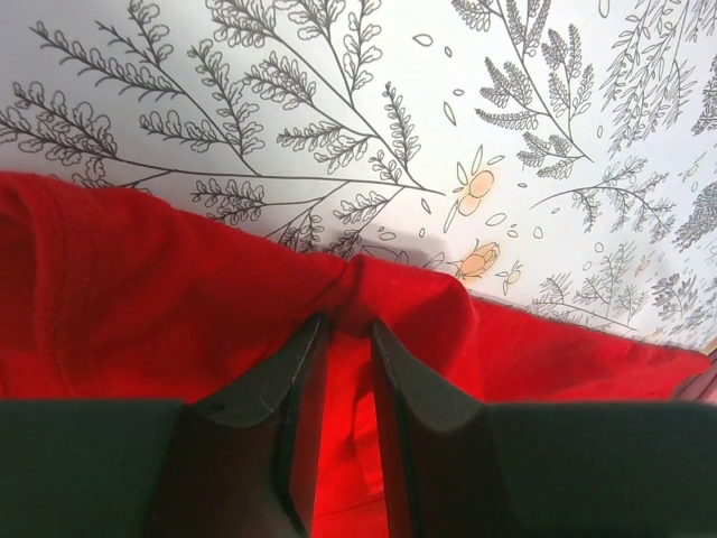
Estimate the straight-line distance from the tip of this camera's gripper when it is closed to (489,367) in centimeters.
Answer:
11.0

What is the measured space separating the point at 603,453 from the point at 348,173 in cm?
10.3

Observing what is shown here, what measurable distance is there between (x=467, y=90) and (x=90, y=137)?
97 mm

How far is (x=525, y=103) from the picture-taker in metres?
0.137

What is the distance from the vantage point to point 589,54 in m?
0.137

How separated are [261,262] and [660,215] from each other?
0.716 feet

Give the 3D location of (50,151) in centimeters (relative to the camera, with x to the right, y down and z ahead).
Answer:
(-6.0, -2.5, 8.8)

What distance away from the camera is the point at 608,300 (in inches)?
10.49

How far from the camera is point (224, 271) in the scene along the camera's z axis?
112 millimetres

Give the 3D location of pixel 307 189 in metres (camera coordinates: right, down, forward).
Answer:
(-0.012, -0.023, 0.121)

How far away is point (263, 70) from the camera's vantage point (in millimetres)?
97

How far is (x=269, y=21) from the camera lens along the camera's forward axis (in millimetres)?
91

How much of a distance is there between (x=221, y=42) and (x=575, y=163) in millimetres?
137

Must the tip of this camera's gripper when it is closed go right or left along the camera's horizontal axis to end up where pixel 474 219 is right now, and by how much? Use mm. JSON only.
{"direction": "right", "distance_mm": 47}

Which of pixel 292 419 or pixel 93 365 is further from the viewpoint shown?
pixel 93 365

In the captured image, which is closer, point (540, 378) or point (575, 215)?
point (575, 215)

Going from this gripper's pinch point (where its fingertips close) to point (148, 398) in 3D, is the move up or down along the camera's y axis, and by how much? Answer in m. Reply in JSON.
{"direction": "down", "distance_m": 0.018}

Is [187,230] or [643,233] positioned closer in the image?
[187,230]

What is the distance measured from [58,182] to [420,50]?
0.088m

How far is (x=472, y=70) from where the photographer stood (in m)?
0.121

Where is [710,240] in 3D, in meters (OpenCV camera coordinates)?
(0.234, -0.021, 0.282)

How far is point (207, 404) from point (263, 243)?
0.053 metres

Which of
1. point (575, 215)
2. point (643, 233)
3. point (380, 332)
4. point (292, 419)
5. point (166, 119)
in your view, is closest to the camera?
point (292, 419)

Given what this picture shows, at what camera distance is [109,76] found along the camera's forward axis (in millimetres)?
85

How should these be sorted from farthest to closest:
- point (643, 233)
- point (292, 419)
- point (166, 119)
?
point (643, 233) > point (166, 119) > point (292, 419)

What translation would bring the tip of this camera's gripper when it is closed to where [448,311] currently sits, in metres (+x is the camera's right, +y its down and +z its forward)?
(0.036, -0.005, 0.004)

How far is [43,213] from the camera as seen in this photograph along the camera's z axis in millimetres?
79
